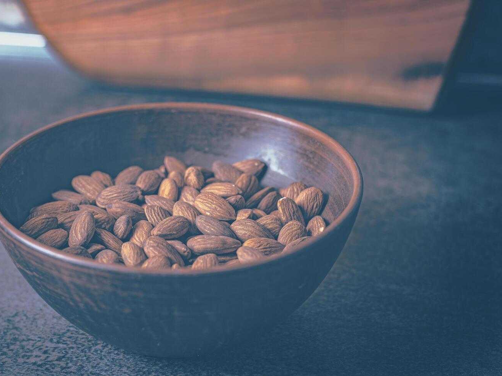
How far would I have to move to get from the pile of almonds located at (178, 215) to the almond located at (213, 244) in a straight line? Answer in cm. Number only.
3.4
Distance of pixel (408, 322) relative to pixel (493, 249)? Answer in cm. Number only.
9.2
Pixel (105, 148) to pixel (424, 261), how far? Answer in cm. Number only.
18.8
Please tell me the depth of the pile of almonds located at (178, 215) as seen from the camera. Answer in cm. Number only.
31.4
